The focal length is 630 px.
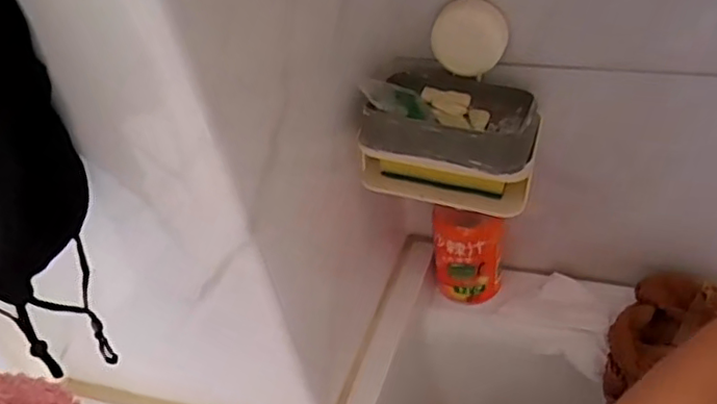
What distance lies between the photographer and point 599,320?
53.7 centimetres

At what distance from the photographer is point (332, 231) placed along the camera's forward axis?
56.8 cm

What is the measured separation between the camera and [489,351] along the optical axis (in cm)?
57.8

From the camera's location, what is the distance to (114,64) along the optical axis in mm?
327

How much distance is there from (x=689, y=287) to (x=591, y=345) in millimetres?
95

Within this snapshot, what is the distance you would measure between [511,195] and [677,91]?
0.452ft

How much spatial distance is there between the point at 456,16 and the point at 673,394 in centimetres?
28.4

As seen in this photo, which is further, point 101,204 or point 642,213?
point 642,213

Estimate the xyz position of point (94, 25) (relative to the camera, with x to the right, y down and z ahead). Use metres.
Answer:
(-0.124, -0.083, 0.309)

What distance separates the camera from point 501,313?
0.569m

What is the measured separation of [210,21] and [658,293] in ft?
1.413

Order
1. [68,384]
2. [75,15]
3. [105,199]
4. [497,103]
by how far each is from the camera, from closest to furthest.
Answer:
[75,15] → [105,199] → [497,103] → [68,384]

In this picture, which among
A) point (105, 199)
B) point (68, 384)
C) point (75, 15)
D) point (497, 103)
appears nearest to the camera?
point (75, 15)

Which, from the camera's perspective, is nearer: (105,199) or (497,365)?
(105,199)

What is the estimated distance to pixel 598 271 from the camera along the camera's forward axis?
1.854 feet

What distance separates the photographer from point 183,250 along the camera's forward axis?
0.464 meters

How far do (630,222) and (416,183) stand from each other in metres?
0.193

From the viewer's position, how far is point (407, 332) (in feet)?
1.948

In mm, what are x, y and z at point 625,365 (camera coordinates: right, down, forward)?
(222, 136, 501)

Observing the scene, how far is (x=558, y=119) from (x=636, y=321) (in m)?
0.184

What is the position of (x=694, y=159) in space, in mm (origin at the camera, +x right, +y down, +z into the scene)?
(258, -32, 460)

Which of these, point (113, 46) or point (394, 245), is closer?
point (113, 46)

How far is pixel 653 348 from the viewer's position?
495 mm
